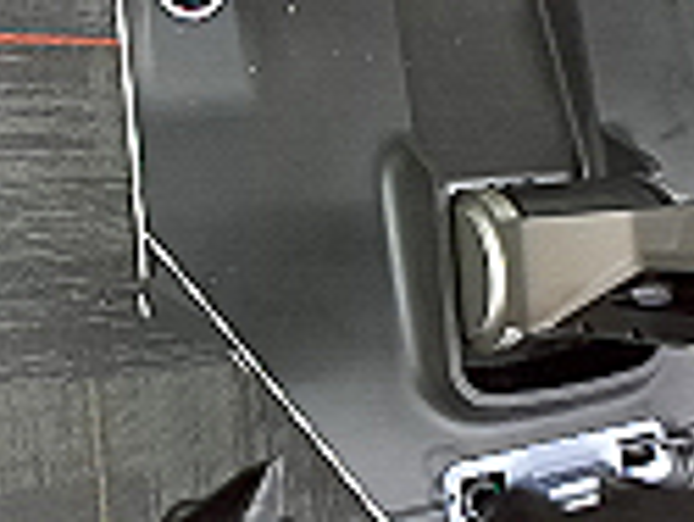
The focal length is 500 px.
A string stretched from the point at (x=657, y=108) to the point at (x=596, y=47) would measure 3 in.
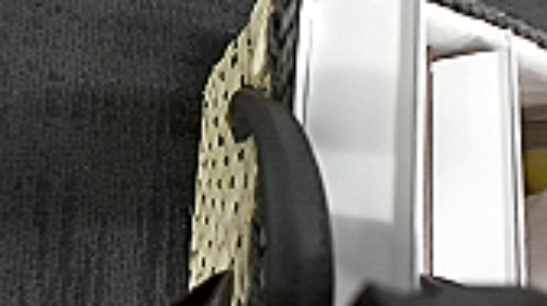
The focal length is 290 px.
A string stretched from the point at (x=141, y=138) to the point at (x=493, y=187) would measure 10 in.
